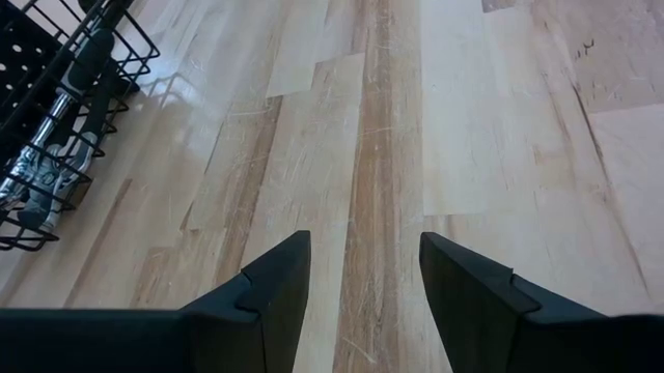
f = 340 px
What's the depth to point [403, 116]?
226 mm.
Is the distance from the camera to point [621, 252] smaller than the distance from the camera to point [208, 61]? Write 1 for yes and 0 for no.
1
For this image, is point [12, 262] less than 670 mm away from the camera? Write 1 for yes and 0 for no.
1
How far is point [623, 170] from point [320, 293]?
Straight line: 165 mm.
